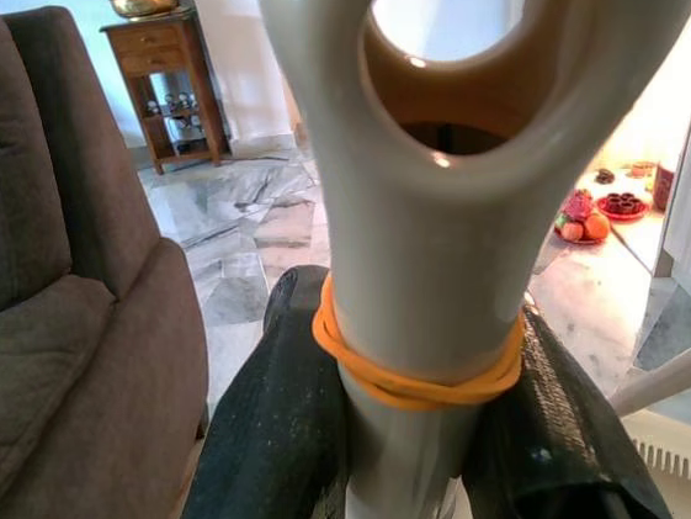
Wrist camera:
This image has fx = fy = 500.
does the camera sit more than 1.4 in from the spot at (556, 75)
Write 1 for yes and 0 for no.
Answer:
1
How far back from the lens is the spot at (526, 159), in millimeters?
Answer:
about 61 mm
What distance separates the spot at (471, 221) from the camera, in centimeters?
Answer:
about 6.1 cm
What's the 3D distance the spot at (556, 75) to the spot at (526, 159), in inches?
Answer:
about 0.5 in
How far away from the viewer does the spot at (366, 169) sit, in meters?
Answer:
about 0.061 m
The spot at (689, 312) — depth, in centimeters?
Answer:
about 117.8 cm
